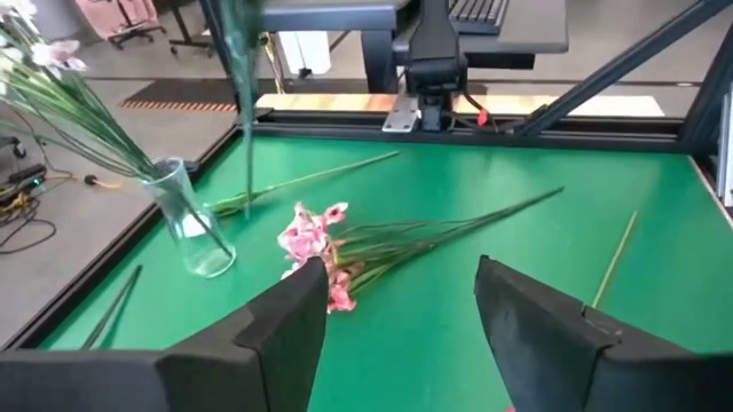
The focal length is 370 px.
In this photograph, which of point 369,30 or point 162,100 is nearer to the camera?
point 369,30

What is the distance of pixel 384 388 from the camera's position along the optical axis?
1.053 feet

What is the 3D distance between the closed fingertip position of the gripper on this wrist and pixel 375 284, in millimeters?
302

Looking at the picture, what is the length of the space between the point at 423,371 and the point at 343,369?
0.07 metres

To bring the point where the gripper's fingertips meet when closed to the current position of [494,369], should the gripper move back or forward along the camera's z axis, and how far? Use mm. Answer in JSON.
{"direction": "forward", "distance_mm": 212}

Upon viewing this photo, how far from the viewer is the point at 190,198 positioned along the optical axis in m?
0.39

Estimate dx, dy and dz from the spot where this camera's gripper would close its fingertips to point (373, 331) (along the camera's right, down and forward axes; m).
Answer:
(-0.006, 0.101, 0.254)

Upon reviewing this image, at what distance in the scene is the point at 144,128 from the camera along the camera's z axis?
267.4cm

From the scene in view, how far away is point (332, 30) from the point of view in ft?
2.70

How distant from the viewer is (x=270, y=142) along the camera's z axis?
66.5cm

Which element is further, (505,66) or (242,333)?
(505,66)

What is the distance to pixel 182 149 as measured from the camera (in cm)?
239.0

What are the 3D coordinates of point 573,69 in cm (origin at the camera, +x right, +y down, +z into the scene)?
(139.5, -96.2, 252.3)

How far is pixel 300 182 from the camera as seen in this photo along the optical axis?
56.4 centimetres

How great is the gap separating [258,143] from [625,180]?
57.5 cm

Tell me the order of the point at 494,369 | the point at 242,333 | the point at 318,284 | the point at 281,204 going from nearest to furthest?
the point at 242,333, the point at 318,284, the point at 494,369, the point at 281,204

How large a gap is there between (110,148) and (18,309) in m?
1.81

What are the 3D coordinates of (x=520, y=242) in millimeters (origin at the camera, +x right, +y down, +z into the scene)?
(174, 38, 428)

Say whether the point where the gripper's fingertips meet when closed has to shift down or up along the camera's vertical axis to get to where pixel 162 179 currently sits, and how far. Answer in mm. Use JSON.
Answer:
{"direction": "up", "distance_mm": 49}

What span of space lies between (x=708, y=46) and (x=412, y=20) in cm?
282.9

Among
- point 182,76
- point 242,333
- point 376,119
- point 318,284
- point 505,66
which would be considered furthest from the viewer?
point 182,76

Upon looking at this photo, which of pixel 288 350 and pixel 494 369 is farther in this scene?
pixel 494 369

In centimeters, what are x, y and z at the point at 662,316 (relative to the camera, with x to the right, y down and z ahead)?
(27.1, 9.9, 33.9)

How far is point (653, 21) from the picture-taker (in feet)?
9.84

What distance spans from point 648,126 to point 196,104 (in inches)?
118.00

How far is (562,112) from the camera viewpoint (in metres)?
0.53

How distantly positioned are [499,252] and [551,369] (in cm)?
36.8
